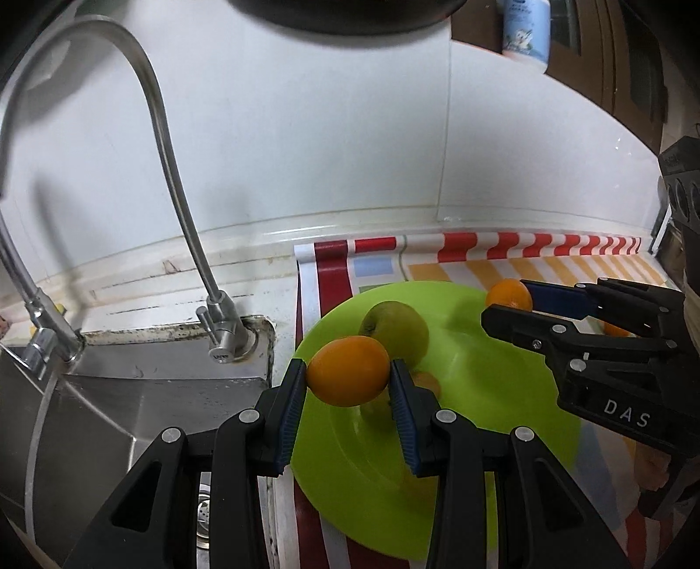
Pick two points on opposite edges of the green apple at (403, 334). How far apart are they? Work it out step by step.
Actual span: about 4.9 cm
Opposite edges: (370, 309), (427, 352)
Span in pixels = sqrt((427 - 370)^2 + (352 - 309)^2) = 71 px
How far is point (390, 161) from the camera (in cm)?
23.3
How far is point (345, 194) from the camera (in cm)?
25.2
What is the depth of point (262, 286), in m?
0.276
